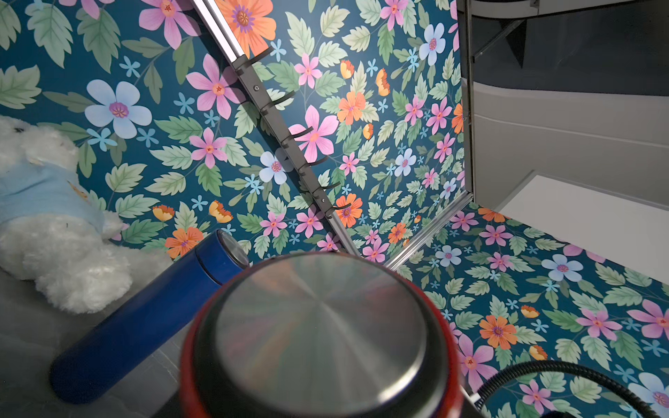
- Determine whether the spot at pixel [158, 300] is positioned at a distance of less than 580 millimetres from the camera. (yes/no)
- Yes
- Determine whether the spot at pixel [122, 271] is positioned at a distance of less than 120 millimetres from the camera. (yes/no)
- No
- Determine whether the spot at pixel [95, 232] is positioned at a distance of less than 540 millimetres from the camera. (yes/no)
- Yes
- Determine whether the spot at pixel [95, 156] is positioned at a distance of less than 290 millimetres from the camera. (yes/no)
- No
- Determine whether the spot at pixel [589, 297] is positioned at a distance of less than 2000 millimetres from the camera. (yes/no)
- Yes
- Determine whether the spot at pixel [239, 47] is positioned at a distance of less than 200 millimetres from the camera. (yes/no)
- No
